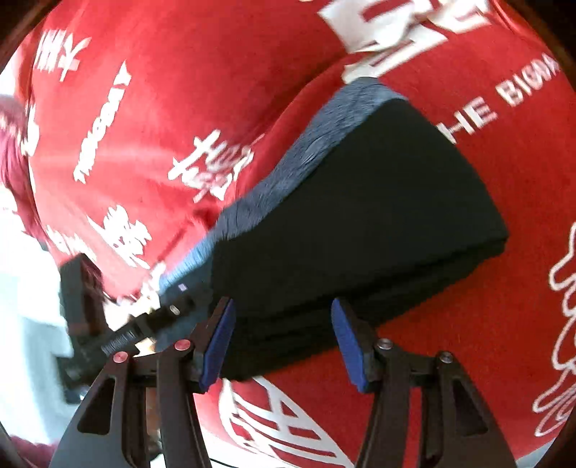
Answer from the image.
The distance between the lens and the point at [201, 364] is 67 mm.
Seen from the camera, of the point at [340, 117] and the point at [233, 190] the further one is the point at [233, 190].
Measured in 3D, the distance from the point at [233, 190] to the point at [340, 117] is 233 mm.
